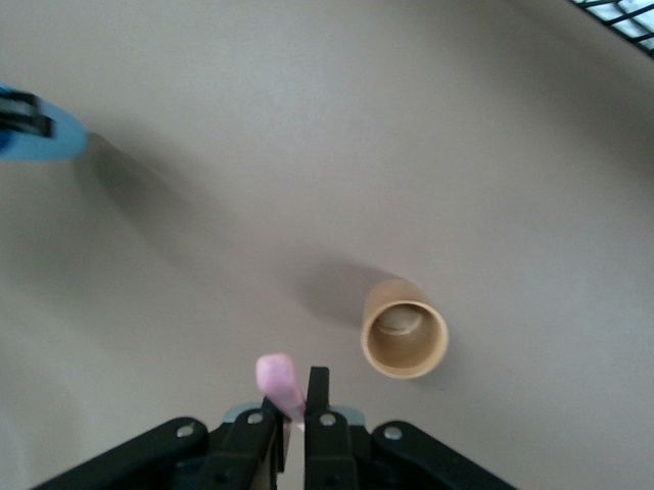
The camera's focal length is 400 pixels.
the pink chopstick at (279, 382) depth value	11.4 centimeters.
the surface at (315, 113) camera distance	49.7 centimeters.
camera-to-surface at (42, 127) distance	37.7 centimeters.
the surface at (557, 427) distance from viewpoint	51.0 centimeters.
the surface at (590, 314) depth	49.2 centimeters.
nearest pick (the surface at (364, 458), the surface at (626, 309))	The surface at (364, 458).
